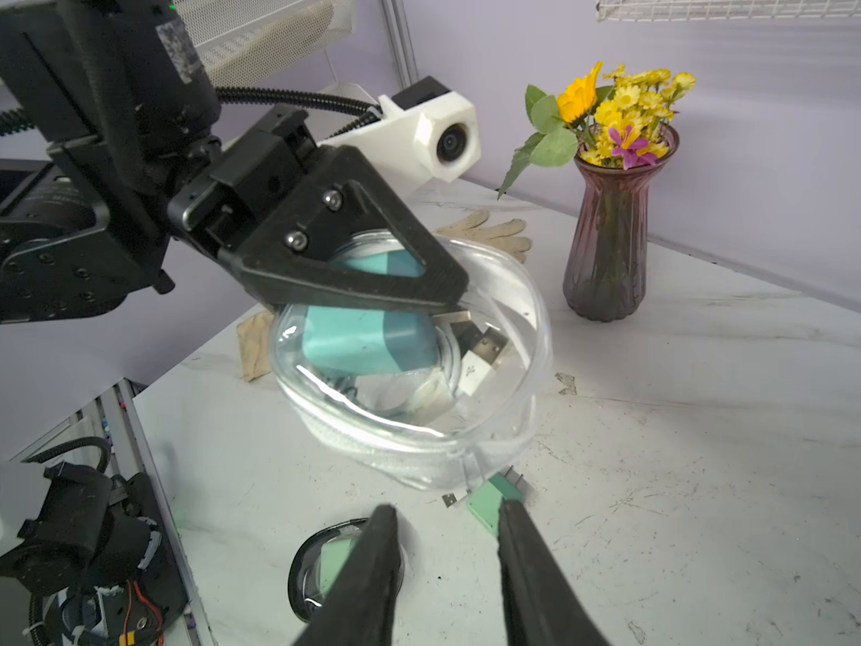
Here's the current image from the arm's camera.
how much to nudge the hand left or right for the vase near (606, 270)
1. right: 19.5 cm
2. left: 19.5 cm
1.
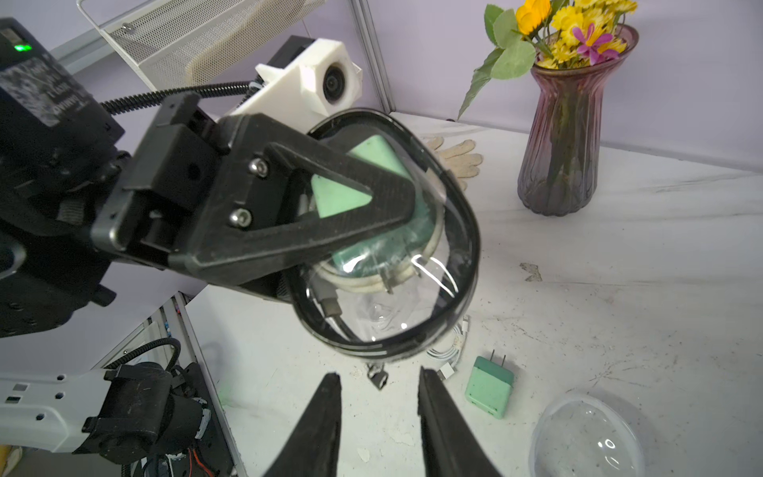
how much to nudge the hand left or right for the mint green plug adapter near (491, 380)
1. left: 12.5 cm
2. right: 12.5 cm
2.
